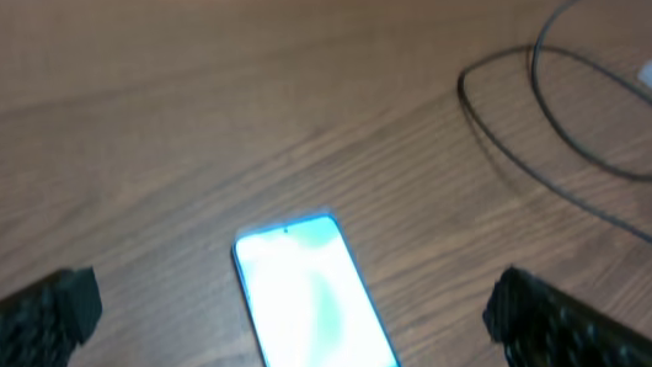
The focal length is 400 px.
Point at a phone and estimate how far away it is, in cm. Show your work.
Pixel: (318, 323)
Edges: (252, 322), (365, 288)
Size in the image = √((365 − 252)² + (322 − 288)²) = 118 px
Actual size ≈ 7.4 cm
Depth = focal length × actual size ÷ size in the image = 400 × 7.4 ÷ 118 = 25.1 cm
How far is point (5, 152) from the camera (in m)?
0.272
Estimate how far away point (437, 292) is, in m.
0.272
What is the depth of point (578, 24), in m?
0.498
